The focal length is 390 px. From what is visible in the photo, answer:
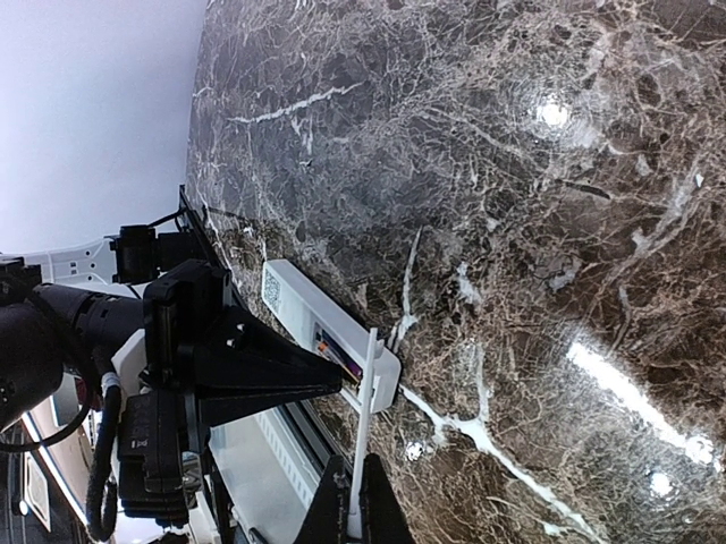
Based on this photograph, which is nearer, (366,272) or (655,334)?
(655,334)

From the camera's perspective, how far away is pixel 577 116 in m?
0.110

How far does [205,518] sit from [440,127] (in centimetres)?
107.1

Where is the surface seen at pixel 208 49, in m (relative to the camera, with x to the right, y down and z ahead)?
(-0.226, -0.350, 0.512)

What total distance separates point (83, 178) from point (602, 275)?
799 millimetres

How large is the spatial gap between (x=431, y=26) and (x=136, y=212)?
0.724 metres

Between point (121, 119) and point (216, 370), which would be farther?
point (121, 119)

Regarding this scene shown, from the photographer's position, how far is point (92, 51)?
505 mm

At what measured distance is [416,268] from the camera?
0.188 metres

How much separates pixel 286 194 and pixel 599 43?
0.247 meters

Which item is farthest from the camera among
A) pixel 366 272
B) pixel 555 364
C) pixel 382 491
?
pixel 366 272

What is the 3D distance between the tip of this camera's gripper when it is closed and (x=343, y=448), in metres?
0.189

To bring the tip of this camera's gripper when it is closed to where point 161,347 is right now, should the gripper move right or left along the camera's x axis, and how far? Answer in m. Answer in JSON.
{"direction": "left", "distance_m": 0.095}

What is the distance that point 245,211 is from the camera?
388mm

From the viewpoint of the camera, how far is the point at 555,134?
0.119 m

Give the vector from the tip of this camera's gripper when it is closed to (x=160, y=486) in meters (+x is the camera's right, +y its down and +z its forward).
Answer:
(-0.063, 0.018, 0.009)

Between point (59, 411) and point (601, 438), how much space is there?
1174mm

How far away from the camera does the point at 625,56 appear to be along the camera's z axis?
9.1cm

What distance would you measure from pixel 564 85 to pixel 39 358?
261 mm

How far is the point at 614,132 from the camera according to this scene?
10.0 centimetres

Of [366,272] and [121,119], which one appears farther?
[121,119]

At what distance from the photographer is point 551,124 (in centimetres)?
11.9

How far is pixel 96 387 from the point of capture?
180 mm

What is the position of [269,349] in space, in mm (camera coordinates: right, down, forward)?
(-46, 43, 211)

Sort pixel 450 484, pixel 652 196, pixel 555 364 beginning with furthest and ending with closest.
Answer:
pixel 450 484 → pixel 555 364 → pixel 652 196

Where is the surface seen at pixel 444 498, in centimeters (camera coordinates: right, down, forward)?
(5.0, 12.2, 18.2)

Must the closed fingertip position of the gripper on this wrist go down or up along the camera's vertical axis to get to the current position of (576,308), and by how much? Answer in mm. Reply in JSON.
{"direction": "up", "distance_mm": 39}
